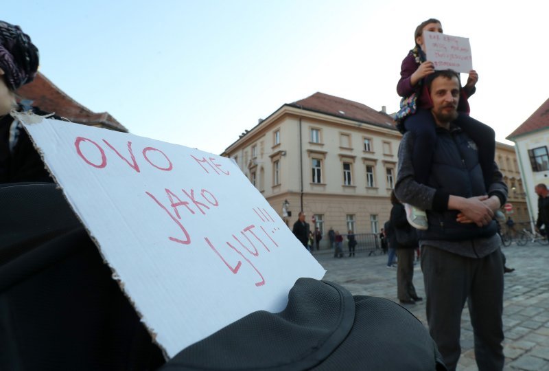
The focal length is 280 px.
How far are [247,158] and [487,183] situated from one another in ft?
71.4

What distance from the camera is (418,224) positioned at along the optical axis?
1468mm

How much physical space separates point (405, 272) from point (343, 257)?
9.66 meters

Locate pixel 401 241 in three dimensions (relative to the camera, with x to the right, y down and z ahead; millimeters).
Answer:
(1768, 777, 3957)

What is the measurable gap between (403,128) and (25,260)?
1.82m

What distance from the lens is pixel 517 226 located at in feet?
72.2

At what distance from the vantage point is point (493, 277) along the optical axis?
1385mm

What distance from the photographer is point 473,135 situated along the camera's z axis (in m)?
1.61

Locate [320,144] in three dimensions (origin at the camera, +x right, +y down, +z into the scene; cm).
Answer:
(313, -276, 1928)

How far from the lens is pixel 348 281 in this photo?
5777 millimetres

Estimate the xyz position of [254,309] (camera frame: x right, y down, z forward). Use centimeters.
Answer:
(-3, 22, 51)

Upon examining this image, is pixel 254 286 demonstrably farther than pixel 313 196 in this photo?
No

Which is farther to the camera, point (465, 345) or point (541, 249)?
point (541, 249)

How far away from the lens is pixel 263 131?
830 inches

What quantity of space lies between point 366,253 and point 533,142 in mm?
15755

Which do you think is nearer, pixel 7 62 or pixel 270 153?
pixel 7 62

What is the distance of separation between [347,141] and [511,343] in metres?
19.2

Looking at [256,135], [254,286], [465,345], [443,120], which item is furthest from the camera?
[256,135]

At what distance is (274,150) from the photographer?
19531 mm

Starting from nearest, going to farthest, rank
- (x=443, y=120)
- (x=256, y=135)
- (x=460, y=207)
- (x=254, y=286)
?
(x=254, y=286)
(x=460, y=207)
(x=443, y=120)
(x=256, y=135)

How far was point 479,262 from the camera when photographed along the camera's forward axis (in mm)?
1396

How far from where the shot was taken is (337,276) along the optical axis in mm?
6555

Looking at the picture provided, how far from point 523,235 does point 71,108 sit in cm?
2201
